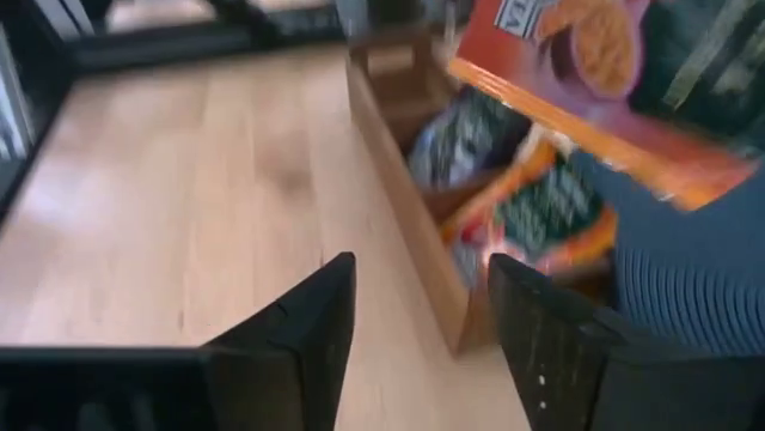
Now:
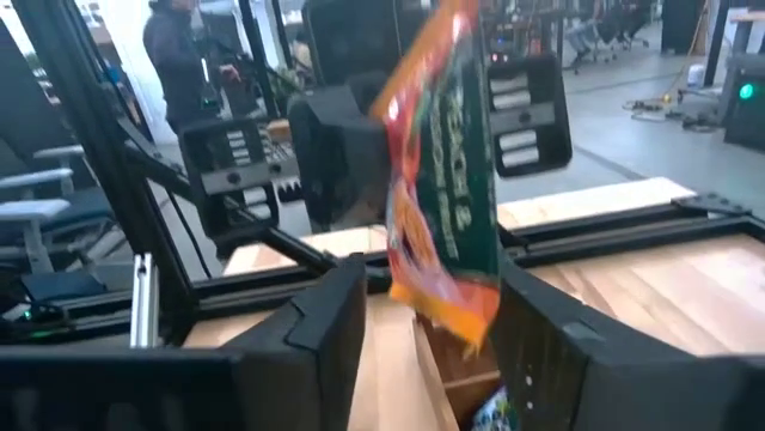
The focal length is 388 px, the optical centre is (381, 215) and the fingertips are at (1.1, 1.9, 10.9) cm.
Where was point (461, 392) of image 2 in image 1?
[403, 125]
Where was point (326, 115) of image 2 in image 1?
out of view
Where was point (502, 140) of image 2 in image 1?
out of view
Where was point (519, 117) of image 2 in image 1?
out of view
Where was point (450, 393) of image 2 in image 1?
[390, 126]
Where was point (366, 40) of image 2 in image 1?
out of view
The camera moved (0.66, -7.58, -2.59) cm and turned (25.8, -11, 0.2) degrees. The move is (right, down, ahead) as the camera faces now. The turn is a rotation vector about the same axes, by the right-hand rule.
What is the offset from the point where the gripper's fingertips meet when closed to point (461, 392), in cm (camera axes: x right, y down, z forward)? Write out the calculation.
Match in image 1: (403, 125)
Lens distortion: small
Without the rotation = (403, 125) rotated by (-25.8, 11, -0.2) degrees = (481, 303)
Shift in y = 303 - 392 = -89 px
Pixels from centre = 303 - 215 = 88 px
Depth = (focal length × move down - pixels from centre × move ahead) / shift = (388 × (-7.58) - 88 × (-2.59)) / (-89) = (-2941.04 - (-227.92)) / (-89) = -2713.12 / (-89) = 30.5 cm
Right of the camera = (x - centre x) × depth / focal length = (461 - 381) × 30.5 / 388 = 6.3 cm
Down from the camera = (y - centre y) × depth / focal length = (392 - 215) × 30.5 / 388 = 13.9 cm
Offset = (right, down, depth) - fingertips = (6.3, 13.9, 30.5) - (1.1, 1.9, 10.9) = (5.2, 12.0, 19.6) cm
Between the fingers? no
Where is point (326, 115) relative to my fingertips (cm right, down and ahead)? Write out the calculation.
Match in image 1: out of view, so can't triangulate
Estimated depth ≈ 15.8 cm
Right of the camera = (x - centre x) × depth / focal length = (326 - 381) × 15.8 / 388 = -2.2 cm
Down from the camera = (y - centre y) × depth / focal length = (115 - 215) × 15.8 / 388 = -4.1 cm
Offset = (right, down, depth) - fingertips = (-2.2, -4.1, 15.8) - (1.1, 1.9, 10.9) = (-3.3, -6.0, 4.9) cm
Between the fingers? no
